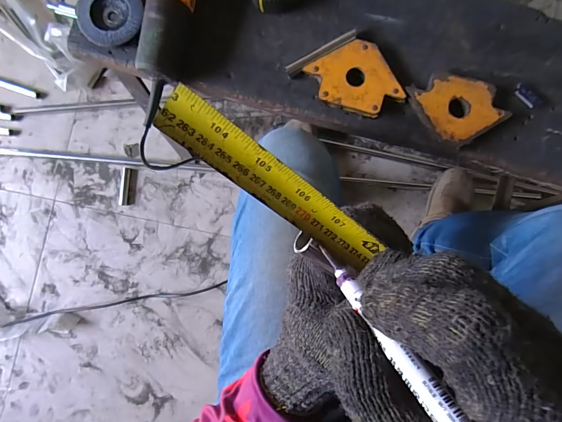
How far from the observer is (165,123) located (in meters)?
0.157

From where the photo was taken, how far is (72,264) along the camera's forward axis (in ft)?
2.988

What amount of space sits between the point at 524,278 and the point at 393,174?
536mm

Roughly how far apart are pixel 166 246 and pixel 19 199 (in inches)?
15.45

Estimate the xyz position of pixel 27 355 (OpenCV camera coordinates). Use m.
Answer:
(-0.628, 0.361, 0.893)

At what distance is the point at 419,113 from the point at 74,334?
3.052 feet

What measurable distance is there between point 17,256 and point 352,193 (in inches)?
34.25

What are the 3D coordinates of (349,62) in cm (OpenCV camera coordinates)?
(9.9, -21.3, 49.9)

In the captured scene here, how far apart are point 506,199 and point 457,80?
38.1 centimetres

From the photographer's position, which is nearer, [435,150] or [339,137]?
[435,150]

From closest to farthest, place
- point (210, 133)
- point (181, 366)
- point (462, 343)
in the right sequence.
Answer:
point (462, 343) < point (210, 133) < point (181, 366)

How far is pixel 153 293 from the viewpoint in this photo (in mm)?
895

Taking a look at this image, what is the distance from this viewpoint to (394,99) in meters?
0.497

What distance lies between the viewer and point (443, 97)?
1.590 feet

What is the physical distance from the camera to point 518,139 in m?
0.492

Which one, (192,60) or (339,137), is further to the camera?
(339,137)

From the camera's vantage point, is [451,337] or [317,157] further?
[317,157]

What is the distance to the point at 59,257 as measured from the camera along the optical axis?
2.998 feet

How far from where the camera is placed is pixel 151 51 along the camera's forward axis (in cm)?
48.0

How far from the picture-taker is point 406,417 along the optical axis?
0.130m

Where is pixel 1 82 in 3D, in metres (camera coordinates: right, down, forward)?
(-0.716, -0.328, 0.957)

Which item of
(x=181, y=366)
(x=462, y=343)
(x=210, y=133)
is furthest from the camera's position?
(x=181, y=366)

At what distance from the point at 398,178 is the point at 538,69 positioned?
1.372 feet
